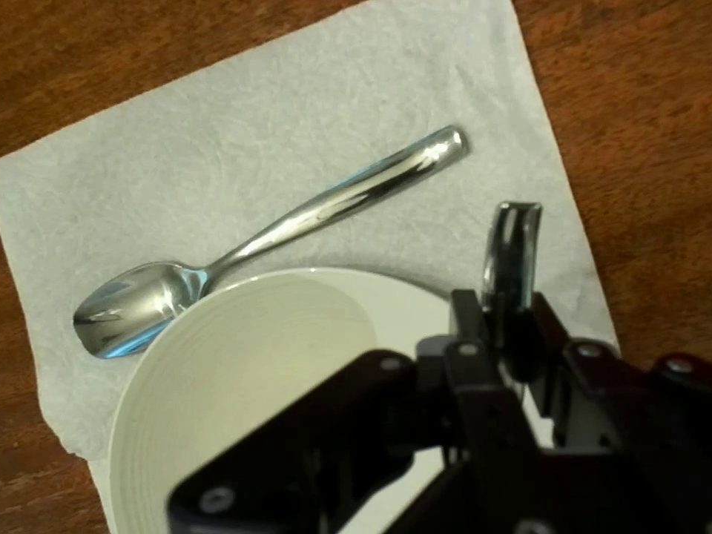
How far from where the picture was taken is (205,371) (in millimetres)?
268

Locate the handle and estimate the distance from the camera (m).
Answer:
[512, 248], 0.158 m

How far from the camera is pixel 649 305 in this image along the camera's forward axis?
0.757 feet

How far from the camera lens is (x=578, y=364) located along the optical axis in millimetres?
117

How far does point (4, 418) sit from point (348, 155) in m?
0.24

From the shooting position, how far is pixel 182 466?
0.917 feet

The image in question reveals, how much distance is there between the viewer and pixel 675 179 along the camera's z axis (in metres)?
0.22

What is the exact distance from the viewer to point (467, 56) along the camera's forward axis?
23.9 centimetres

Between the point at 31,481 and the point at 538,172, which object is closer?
the point at 538,172

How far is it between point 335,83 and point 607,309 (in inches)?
6.30

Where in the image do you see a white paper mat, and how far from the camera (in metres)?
(252, 141), 0.267 metres

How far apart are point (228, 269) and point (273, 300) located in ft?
0.12

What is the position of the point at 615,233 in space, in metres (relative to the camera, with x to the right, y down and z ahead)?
(0.114, -0.015, 0.232)

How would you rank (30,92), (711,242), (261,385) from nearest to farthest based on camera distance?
(711,242) → (261,385) → (30,92)

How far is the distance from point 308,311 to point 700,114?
0.19 meters

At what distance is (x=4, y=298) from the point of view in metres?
0.31

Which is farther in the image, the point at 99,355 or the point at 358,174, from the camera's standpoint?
the point at 99,355

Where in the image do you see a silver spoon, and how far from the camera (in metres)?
(333, 204), 0.252 metres

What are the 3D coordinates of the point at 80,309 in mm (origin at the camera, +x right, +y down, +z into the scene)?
(-134, 21, 278)

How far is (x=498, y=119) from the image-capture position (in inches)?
9.36
